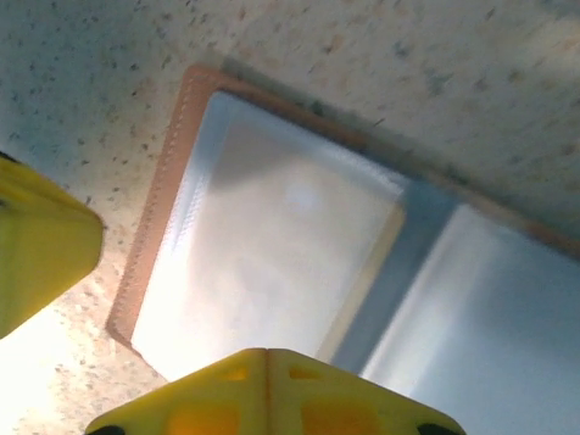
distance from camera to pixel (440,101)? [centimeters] approx. 11.9 cm
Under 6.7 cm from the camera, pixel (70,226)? no
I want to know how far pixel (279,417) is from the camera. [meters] approx. 0.066 m
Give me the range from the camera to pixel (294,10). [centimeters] approx. 12.9 cm
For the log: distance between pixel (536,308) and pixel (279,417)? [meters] approx. 0.073 m
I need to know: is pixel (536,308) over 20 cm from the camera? no
